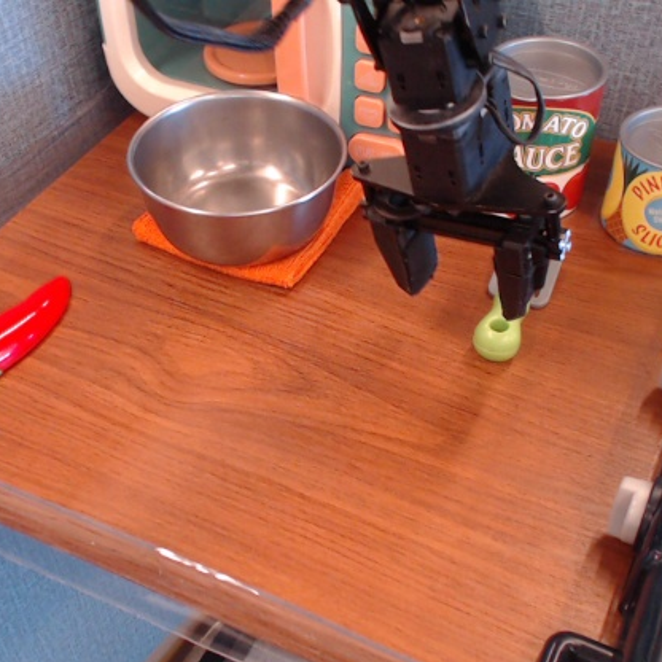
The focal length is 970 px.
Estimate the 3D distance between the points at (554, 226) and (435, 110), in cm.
7.0
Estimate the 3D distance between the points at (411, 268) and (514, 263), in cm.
6.7
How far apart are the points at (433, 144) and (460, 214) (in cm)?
5.0
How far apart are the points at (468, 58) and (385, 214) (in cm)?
9.0
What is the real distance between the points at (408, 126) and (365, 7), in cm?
4.7
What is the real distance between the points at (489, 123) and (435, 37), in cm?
5.8
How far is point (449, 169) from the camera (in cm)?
39.6
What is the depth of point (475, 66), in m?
0.371
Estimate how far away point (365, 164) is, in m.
0.444
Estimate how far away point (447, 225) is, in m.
0.433
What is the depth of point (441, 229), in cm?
43.8
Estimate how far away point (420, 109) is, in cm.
38.1
